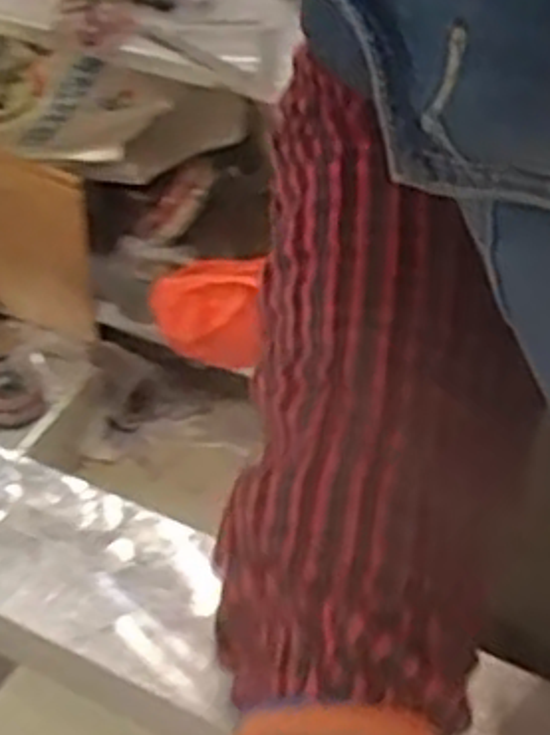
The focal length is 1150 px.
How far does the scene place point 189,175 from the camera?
188.6 centimetres

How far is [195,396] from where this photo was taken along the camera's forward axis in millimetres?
1811

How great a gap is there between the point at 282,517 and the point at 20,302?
5.673 ft

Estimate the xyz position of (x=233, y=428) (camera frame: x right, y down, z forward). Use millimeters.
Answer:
(-69, 98, 1845)

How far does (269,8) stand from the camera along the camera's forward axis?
61.02 inches

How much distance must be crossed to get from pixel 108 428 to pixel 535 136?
1475 mm

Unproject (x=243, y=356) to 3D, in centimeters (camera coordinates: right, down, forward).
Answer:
(-4.9, -1.6, 171.4)

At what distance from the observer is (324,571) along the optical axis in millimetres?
351

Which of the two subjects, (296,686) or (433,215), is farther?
(433,215)

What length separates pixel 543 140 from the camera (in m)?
0.256

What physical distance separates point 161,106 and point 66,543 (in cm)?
128.9

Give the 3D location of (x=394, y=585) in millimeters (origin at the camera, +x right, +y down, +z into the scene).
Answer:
(36, 67, 356)

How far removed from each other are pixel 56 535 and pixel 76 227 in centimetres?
151.0

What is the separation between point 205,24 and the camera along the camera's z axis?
151.4 centimetres

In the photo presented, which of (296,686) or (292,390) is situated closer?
(296,686)

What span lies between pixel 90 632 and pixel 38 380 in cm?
107.1

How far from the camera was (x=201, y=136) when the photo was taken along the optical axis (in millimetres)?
1846

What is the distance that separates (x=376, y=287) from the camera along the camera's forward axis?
40.1 cm

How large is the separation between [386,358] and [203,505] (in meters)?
1.391

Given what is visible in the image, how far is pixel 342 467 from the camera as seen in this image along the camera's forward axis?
1.223 feet
